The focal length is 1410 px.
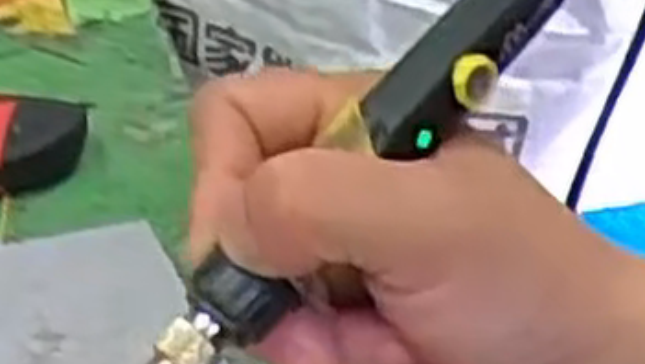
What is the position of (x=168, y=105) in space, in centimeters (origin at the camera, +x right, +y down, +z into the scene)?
(-5.1, -2.5, 46.8)

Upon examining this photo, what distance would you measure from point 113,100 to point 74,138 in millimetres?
44

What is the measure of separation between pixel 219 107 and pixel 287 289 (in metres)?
0.048

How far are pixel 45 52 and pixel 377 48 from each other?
0.128 meters

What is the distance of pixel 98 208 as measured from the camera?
0.426 meters

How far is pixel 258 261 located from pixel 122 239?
0.118 meters

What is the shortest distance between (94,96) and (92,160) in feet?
0.120

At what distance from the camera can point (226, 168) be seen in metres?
0.300

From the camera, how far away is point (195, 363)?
0.283 metres

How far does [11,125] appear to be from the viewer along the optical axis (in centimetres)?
41.7

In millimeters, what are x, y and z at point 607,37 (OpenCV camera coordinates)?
(106, -54, 526)

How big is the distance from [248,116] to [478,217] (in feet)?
0.193

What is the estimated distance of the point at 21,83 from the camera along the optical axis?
487 millimetres

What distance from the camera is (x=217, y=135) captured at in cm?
30.5

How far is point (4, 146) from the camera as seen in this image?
1.351ft

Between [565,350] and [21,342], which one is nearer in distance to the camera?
[565,350]

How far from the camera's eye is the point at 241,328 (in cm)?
28.3

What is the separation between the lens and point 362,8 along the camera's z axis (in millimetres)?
542

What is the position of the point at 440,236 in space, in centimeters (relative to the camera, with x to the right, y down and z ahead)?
(2.3, 1.0, 27.2)
